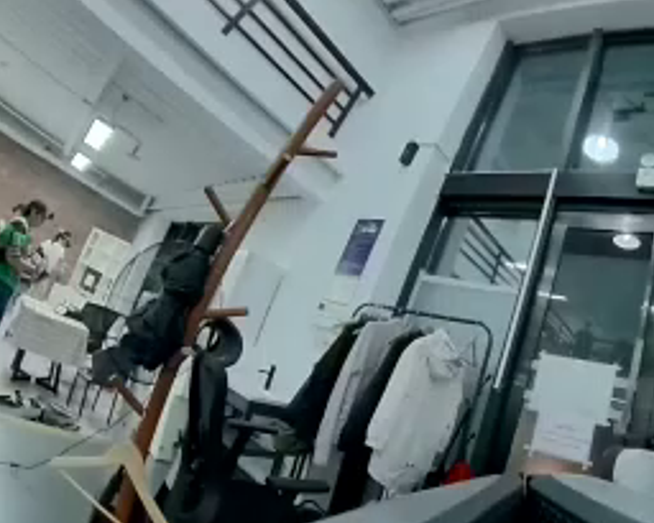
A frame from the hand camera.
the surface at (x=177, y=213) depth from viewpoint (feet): 20.8
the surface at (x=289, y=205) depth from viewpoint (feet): 12.6
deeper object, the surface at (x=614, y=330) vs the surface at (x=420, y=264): surface at (x=420, y=264)
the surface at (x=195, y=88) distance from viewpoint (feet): 9.1
